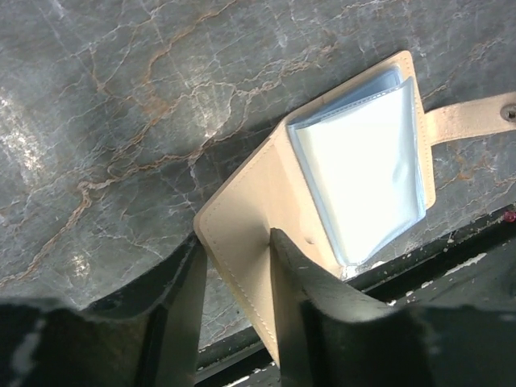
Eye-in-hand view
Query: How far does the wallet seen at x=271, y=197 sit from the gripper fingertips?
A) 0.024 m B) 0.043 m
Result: A)
